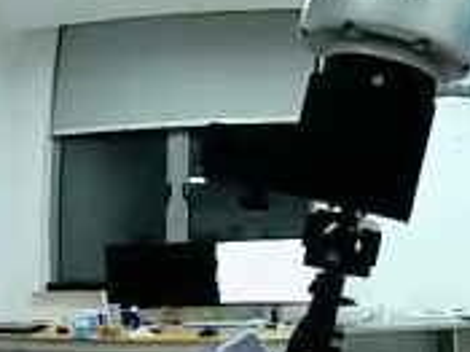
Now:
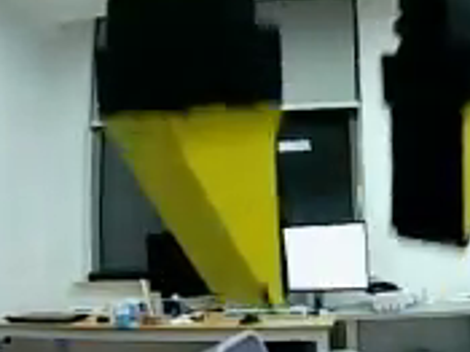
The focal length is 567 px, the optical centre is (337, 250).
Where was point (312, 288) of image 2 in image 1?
[268, 302]
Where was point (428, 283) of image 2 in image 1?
[384, 298]
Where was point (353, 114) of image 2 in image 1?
hidden
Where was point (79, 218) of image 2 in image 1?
[38, 228]
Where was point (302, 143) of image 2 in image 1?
hidden
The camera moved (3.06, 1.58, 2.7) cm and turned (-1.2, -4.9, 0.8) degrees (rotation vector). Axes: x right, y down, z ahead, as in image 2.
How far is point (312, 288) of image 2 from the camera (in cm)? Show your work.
Match in image 1: (268, 302)
Lens distortion: small
With the camera's turn undone = (268, 302) rotated by (1.2, 4.9, -0.8) degrees = (318, 290)
Parallax in x = 318 − 312 = 6 px, too small to triangulate
Depth by eye ≈ 272.3 cm
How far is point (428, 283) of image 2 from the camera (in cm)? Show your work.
Match in image 1: (384, 298)
Lens distortion: small
With the camera's turn undone = (384, 298) rotated by (1.2, 4.9, -0.8) degrees = (434, 286)
Parallax in x = 434 − 428 = 6 px, too small to triangulate
Depth by eye ≈ 291.2 cm
